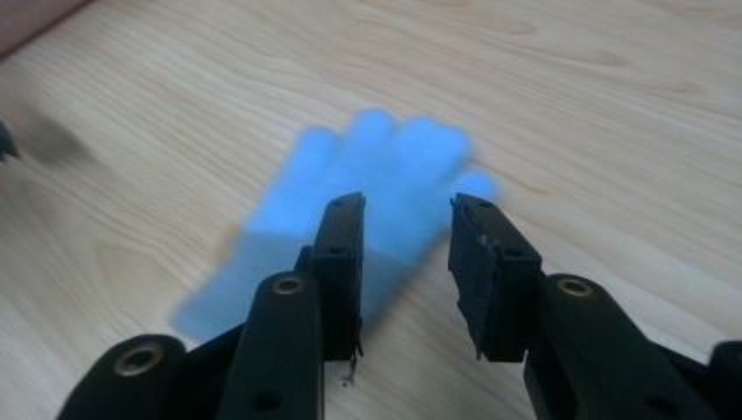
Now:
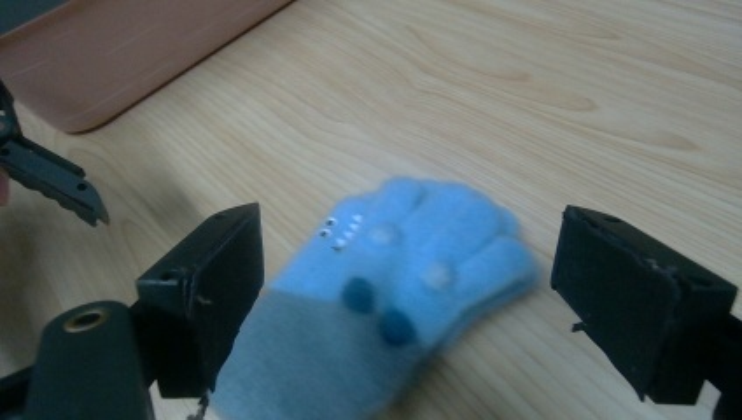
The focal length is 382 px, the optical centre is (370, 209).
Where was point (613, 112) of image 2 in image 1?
[550, 34]
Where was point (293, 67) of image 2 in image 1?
[213, 0]
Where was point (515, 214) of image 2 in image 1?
[466, 137]
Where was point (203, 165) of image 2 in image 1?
[119, 113]
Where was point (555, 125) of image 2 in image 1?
[497, 48]
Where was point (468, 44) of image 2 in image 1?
out of view
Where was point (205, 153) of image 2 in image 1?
[119, 99]
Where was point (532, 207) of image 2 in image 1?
[483, 129]
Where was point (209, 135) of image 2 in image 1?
[121, 79]
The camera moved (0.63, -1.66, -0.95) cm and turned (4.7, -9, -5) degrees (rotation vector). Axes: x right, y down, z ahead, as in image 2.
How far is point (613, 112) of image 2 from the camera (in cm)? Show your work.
Same point in image 1: (550, 34)
Lens distortion: small
Corrected for the turn = (550, 34) rotated by (-4.7, 9, 5) degrees = (637, 76)
Disparity in y = 76 - 112 = -36 px
Pixels from centre = 76 - 209 = -133 px
Depth = (focal length * move down - pixels from centre * move ahead) / disparity = (382 * (-1.66) - (-133) * (-0.95)) / (-36) = (-634.12 - 126.35) / (-36) = -760.47 / (-36) = 21.1 cm
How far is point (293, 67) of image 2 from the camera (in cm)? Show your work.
Same point in image 1: (213, 0)
Lens distortion: small
Corrected for the turn = (213, 0) rotated by (-4.7, 9, 5) degrees = (300, 38)
Disparity in y = 38 - 67 = -29 px
Pixels from centre = 38 - 209 = -171 px
Depth = (focal length * move down - pixels from centre * move ahead) / disparity = (382 * (-1.66) - (-171) * (-0.95)) / (-29) = (-634.12 - 162.45) / (-29) = -796.57 / (-29) = 27.5 cm
